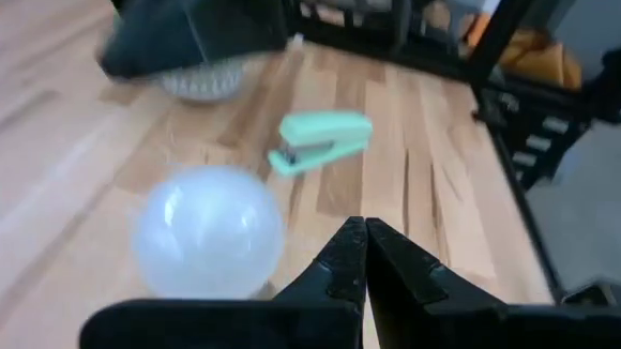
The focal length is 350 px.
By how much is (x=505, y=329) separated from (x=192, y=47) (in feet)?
0.491

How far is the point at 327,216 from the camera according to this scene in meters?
0.310

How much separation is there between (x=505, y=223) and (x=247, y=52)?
0.317 m

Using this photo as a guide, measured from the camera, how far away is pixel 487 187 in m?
0.388

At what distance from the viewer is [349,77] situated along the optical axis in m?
0.502

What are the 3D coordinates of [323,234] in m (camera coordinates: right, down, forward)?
(0.012, 0.051, 0.294)

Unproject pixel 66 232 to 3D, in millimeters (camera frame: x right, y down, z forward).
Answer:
(-173, 41, 250)

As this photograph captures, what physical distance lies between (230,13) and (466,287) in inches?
5.66

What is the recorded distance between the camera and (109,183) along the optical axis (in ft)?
0.942

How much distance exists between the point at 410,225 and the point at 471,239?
62mm

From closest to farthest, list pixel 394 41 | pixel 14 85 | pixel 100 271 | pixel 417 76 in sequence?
pixel 394 41
pixel 100 271
pixel 14 85
pixel 417 76

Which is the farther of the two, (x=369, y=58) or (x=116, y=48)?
(x=369, y=58)

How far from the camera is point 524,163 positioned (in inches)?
25.43

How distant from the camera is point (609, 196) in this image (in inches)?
70.03

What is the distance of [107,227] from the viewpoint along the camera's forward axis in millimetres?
260

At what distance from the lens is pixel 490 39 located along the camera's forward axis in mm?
516

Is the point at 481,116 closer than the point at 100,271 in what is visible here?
No

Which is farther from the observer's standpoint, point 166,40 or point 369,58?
point 369,58

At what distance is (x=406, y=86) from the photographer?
1.718ft

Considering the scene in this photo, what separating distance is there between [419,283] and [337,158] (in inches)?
12.06

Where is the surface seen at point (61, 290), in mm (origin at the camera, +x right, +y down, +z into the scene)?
(-157, 73, 223)

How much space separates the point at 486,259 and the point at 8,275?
36.4cm

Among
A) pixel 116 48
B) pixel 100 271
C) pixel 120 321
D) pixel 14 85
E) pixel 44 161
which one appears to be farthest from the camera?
pixel 14 85
